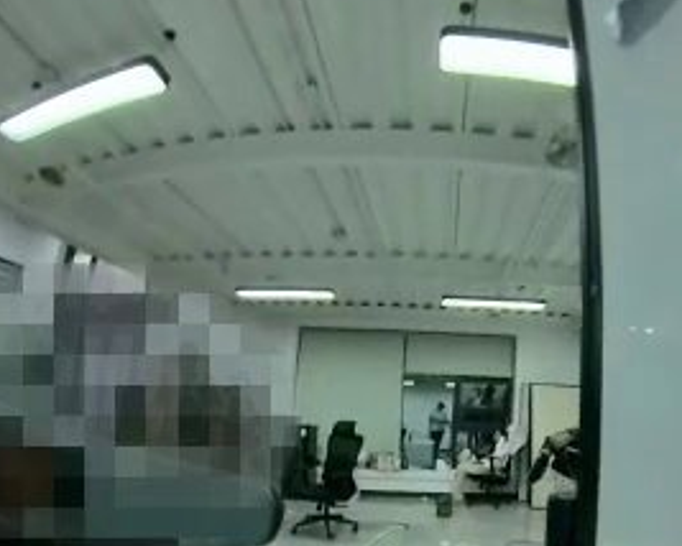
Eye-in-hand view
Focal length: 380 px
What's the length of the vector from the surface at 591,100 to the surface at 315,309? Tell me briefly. About 442.4 centimeters, straight-line.
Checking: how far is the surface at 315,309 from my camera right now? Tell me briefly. Estimated at 458.8 centimeters.
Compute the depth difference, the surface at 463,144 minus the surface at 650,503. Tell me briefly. 231.2 centimeters farther.
